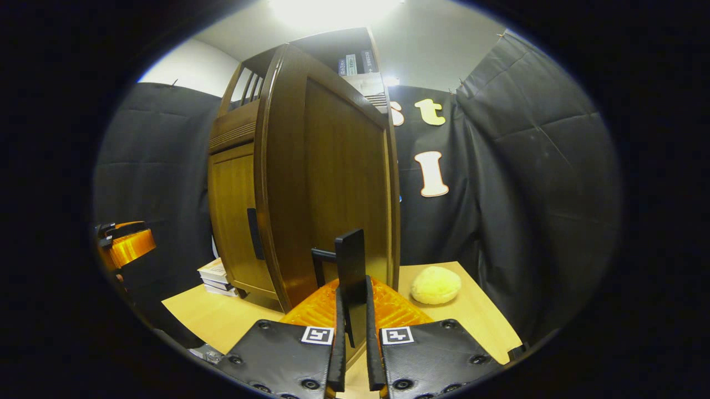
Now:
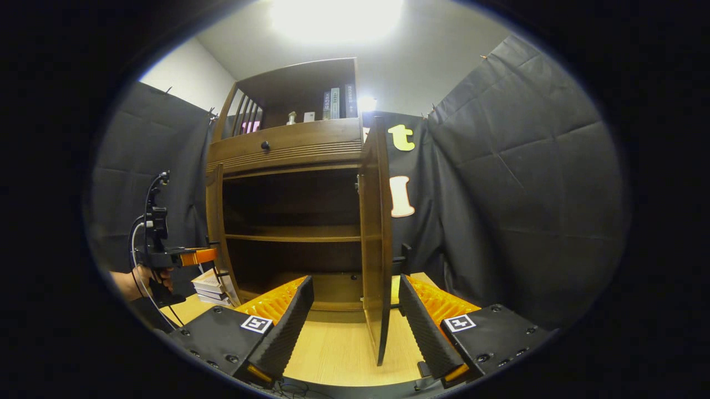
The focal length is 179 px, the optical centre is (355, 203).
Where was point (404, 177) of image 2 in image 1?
[436, 153]
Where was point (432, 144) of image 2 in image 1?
[464, 119]
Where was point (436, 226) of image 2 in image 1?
[472, 208]
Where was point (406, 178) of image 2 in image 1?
[438, 154]
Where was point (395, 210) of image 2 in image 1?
[426, 189]
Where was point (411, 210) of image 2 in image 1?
[445, 190]
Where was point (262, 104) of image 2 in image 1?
hidden
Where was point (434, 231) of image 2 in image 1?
[469, 213]
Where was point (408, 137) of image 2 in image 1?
[437, 112]
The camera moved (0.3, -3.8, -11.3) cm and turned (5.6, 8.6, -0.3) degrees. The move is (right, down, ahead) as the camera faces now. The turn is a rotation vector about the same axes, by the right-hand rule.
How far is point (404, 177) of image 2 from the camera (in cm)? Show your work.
In image 1: (436, 153)
Lens distortion: too large to triangulate
Depth ≈ 113.3 cm
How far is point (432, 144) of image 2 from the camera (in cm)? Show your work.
In image 1: (464, 119)
Lens distortion: too large to triangulate
Depth ≈ 111.7 cm
